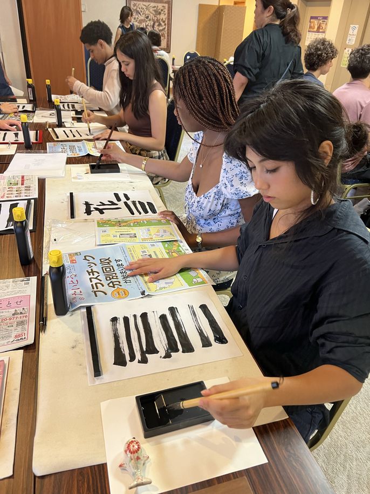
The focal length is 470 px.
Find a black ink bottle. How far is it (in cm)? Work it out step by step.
Location: (58, 282)
Endpoints: (54, 250), (61, 315)
Size in the image = √((61 - 54)² + (315 - 250)²) = 65 px
True size ≈ 14.0 cm
Distance = focal length · true size / size in the image = 470 · 14.0 / 65 = 101.2 cm
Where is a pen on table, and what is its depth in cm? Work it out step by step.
Location: (45, 302)
Endpoints: (44, 332), (46, 272)
Size in the image = √((46 - 44)² + (332 - 272)²) = 60 px
True size ≈ 13.7 cm
Distance = focal length · true size / size in the image = 470 · 13.7 / 60 = 107.3 cm
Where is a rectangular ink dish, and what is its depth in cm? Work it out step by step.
Location: (170, 417)
Endpoints: (140, 418), (205, 388)
Size in the image = √((205 - 140)² + (418 - 388)²) = 72 px
True size ≈ 12.9 cm
Distance = focal length · true size / size in the image = 470 · 12.9 / 72 = 84.2 cm
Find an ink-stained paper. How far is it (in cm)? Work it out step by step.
Location: (157, 336)
Endpoints: (85, 346), (226, 327)
Size in the image = √((226 - 85)² + (346 - 327)²) = 142 px
True size ≈ 31.1 cm
Distance = focal length · true size / size in the image = 470 · 31.1 / 142 = 102.9 cm
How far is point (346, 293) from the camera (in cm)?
87.4
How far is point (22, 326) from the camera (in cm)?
101.1
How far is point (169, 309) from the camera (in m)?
1.088
